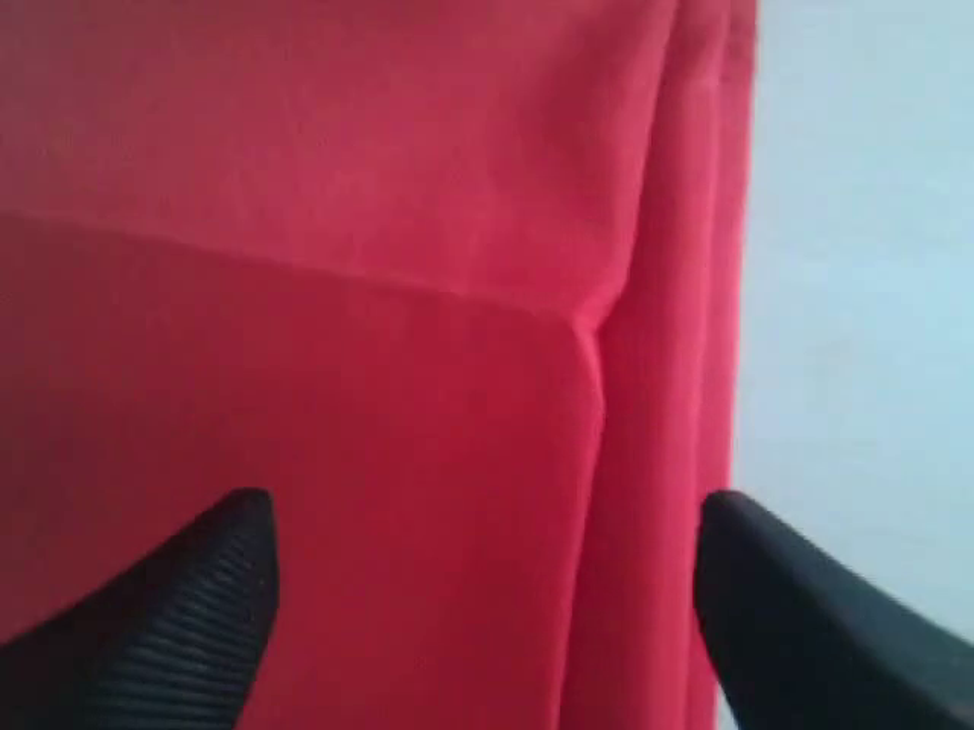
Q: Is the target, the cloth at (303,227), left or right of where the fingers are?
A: That's left.
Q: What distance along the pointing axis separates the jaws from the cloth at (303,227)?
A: 79 mm forward.
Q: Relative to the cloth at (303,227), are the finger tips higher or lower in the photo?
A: In the photo, the finger tips appear lower than the cloth at (303,227).
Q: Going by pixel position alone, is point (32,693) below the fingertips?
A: Yes.
